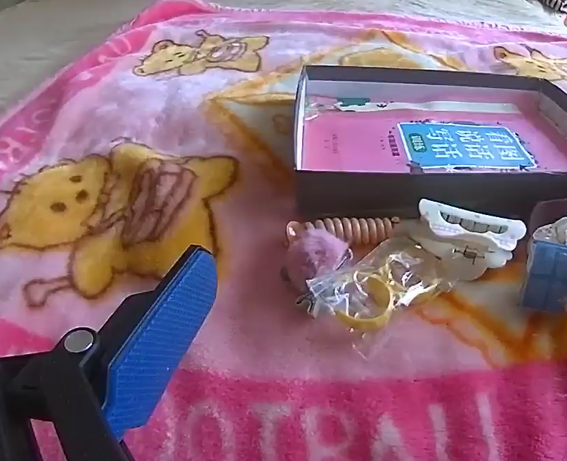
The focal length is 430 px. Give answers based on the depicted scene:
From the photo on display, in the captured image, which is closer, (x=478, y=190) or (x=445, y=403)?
(x=445, y=403)

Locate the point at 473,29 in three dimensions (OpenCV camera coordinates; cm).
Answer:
(37.7, -40.4, 74.5)

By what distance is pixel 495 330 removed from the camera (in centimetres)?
22.7

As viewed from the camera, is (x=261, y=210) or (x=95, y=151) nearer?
(x=261, y=210)

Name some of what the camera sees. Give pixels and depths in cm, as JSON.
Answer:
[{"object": "pink pompom", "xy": [315, 255], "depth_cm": 24.0}, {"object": "dark shallow box", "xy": [463, 135], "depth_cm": 38.8}, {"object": "blanket", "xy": [393, 424], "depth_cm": 19.5}]

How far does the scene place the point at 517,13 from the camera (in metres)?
0.964

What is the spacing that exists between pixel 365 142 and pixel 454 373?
23.8 centimetres

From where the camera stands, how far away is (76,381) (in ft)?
0.232

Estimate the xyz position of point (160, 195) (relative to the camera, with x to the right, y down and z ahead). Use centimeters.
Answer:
(-9.3, -2.3, 31.6)

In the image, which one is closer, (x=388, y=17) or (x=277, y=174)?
(x=277, y=174)

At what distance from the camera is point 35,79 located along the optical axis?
61.4 cm

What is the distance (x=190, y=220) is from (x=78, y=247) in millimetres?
91

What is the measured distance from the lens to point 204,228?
296 millimetres

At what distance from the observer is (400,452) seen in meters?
0.185

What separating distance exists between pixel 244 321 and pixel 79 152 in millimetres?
256

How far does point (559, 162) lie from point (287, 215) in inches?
10.34

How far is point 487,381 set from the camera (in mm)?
203

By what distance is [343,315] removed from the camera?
0.758ft
